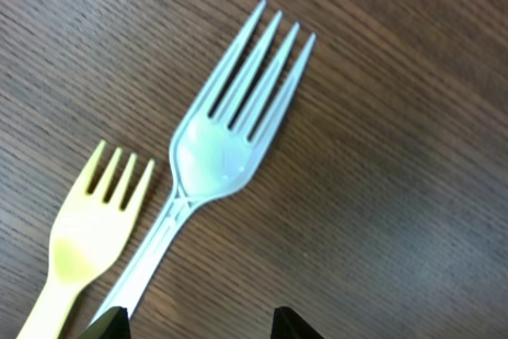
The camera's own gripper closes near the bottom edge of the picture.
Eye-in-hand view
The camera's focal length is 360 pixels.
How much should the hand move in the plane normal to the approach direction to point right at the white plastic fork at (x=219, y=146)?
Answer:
right by 0.2 inches, up by 1.4 inches
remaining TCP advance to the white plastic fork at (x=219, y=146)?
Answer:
roughly 1.7 inches
